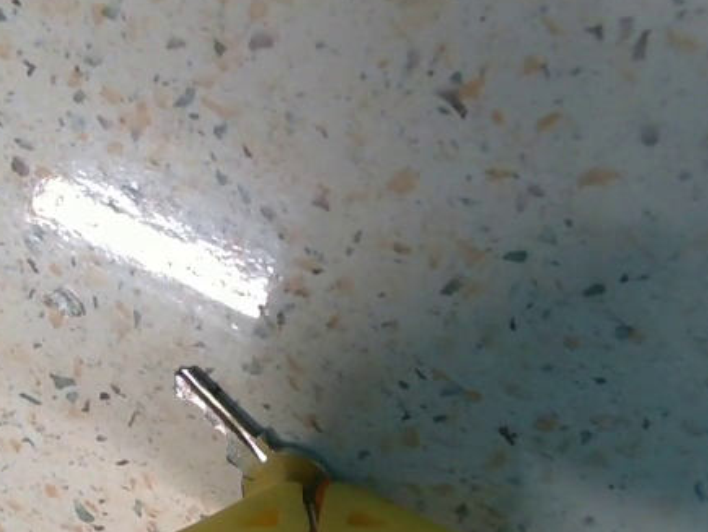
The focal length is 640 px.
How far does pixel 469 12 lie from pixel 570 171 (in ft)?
0.068

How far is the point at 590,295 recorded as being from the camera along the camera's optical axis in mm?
77

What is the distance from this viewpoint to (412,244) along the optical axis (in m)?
0.078

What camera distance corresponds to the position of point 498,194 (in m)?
0.075

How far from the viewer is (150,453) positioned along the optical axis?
9.6 cm

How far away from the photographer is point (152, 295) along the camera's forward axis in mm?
86

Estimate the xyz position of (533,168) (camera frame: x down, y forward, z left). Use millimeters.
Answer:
(-11, 73, -20)

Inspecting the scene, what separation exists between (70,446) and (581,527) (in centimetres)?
7.7

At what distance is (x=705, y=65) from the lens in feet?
0.222

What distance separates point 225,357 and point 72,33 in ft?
0.151

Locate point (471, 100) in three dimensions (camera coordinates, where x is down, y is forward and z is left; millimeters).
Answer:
(-18, 72, -13)

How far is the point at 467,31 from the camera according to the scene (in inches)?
2.74

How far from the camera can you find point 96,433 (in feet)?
0.316

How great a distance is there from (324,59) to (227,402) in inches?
1.93

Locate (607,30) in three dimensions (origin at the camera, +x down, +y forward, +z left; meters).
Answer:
(-0.024, 0.068, -0.026)

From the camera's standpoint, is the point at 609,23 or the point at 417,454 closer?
the point at 609,23

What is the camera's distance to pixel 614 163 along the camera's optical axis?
72 mm

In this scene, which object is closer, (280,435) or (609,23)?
(609,23)
